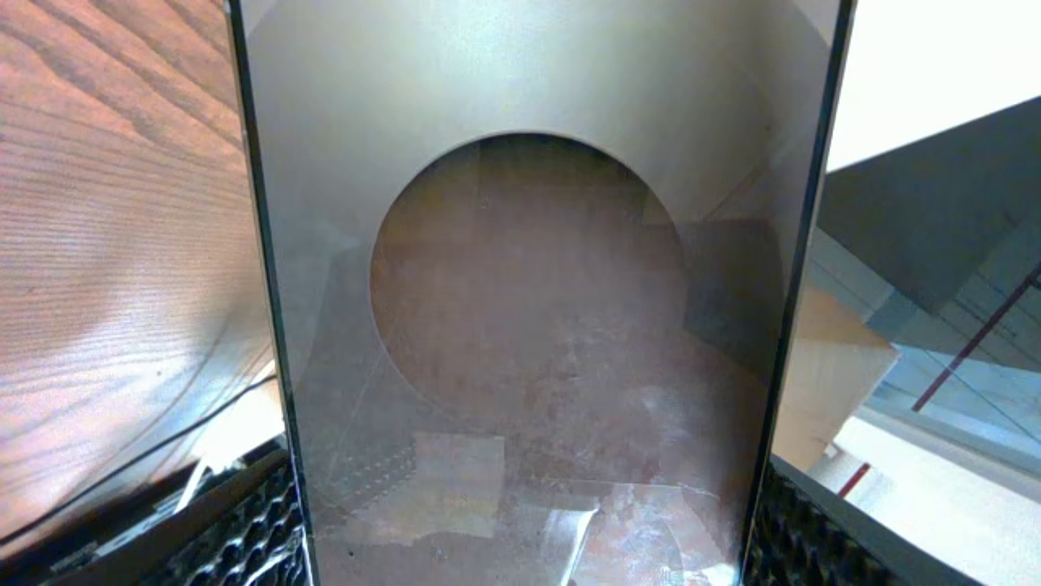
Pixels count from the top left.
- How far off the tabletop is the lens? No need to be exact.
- roughly 7 inches
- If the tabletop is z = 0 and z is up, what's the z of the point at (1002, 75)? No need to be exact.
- roughly 13 inches
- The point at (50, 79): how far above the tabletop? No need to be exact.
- roughly 0 inches
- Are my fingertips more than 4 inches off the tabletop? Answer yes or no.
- yes
